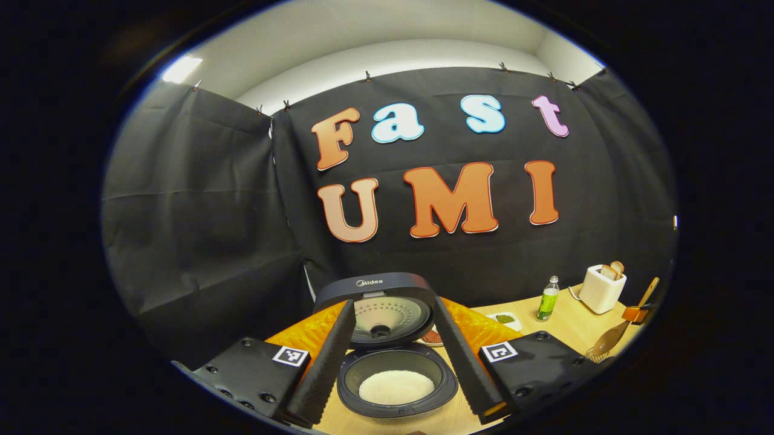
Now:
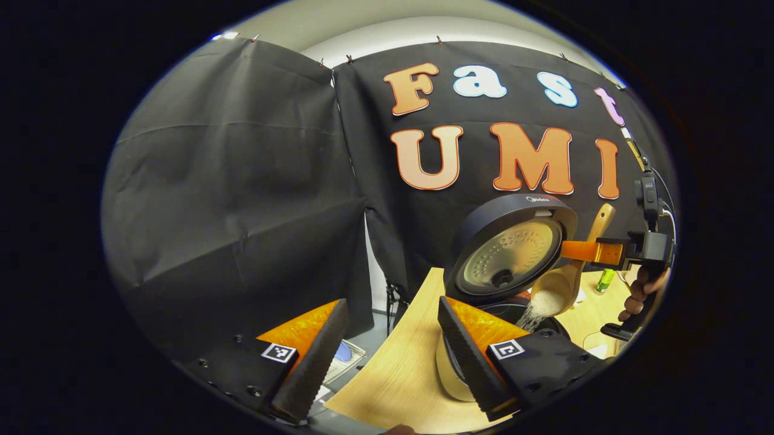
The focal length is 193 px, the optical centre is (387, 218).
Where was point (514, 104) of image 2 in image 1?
[431, 143]
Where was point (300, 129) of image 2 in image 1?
[236, 191]
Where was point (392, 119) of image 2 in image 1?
[318, 174]
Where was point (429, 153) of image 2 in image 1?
[351, 207]
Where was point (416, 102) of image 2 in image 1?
[338, 155]
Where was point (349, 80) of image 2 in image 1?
[284, 129]
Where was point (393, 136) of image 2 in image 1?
[319, 192]
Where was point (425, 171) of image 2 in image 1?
[349, 225]
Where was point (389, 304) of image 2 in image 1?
hidden
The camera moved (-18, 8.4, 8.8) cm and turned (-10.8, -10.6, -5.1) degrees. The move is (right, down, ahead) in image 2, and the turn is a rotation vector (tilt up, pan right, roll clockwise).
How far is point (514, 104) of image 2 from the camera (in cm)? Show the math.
Same point in image 1: (431, 143)
Lens distortion: too large to triangulate
Depth by eye ≈ 52.2 cm
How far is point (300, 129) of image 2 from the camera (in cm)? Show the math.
Same point in image 1: (236, 191)
Lens distortion: too large to triangulate
Depth by eye ≈ 65.5 cm
